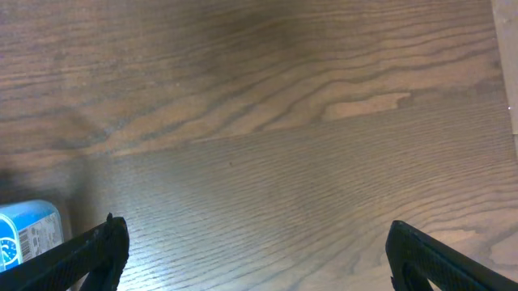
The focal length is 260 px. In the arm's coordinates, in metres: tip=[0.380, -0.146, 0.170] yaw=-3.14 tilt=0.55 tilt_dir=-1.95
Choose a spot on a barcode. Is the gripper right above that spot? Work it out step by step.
Barcode: at (24, 234)
Going straight down, the gripper lands at: (217, 191)
Error right in the picture ≈ -0.147 m
Error up in the picture ≈ -0.026 m
Picture right, in the arm's axes = (cos(yaw), sin(yaw)) = (cos(-3.14), sin(-3.14)) = (-1.000, -0.002)
Picture up, in the arm's axes = (-sin(yaw), cos(yaw)) = (0.002, -1.000)
Move = error right × picture right + error up × picture up = -0.147 × (-1.000, -0.002) + (-0.026) × (0.002, -1.000) = (0.147, 0.026) m
New position = tip + move = (0.380, -0.146) + (0.147, 0.026) = (0.527, -0.120) m
Length of the move = √(0.147² + 0.026²) = 0.149 m
Lined up (within 0.02 m)? 0.149 ≥ 0.02, so no
